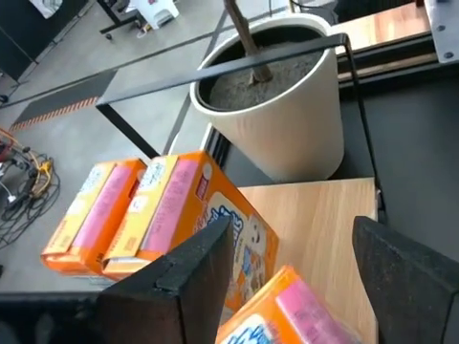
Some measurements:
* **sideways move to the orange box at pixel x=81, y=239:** 0.113 m left
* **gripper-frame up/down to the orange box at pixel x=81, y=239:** 0.037 m down
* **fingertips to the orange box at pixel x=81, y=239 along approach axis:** 0.051 m
